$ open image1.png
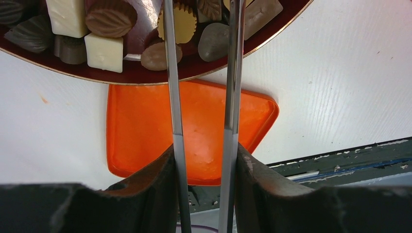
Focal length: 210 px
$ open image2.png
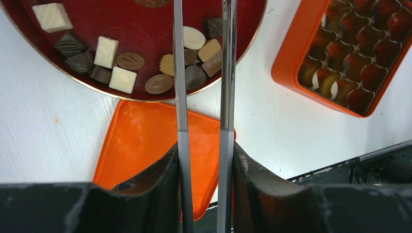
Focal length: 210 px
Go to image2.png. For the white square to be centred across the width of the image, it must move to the right.
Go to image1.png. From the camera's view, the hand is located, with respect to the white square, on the right.
